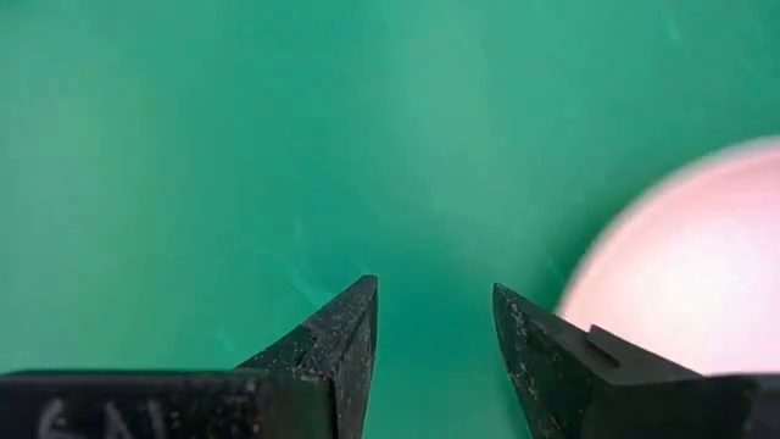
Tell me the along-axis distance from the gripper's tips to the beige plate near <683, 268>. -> 4.1 cm
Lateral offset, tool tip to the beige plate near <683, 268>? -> 10.3 cm right
